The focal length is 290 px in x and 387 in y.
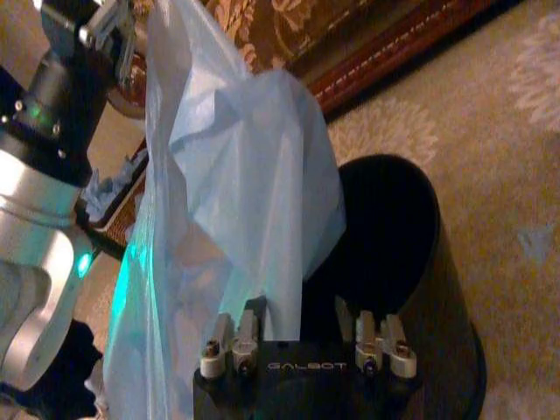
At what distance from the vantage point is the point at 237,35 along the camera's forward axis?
77.3cm

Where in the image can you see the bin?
(402,254)

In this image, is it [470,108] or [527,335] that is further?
[470,108]

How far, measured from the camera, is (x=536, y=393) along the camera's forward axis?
0.40 m

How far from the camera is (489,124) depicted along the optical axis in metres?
0.66

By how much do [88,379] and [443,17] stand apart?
46.60 inches

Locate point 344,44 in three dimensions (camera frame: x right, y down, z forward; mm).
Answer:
(174, -369, 812)

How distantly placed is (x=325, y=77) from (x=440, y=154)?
1.246 ft

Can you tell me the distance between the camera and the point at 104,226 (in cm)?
139.8

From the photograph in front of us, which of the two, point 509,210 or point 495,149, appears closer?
point 509,210

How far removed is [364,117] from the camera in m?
0.94

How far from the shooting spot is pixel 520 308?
461 millimetres

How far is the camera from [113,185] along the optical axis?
145.2 cm

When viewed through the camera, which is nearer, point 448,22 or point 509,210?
point 509,210

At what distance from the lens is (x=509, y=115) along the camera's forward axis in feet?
2.09

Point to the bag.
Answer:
(236, 175)

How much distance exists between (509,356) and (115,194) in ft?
5.17

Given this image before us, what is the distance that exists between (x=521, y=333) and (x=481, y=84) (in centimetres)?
49.6

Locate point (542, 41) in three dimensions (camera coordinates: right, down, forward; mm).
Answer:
(608, -309, 669)
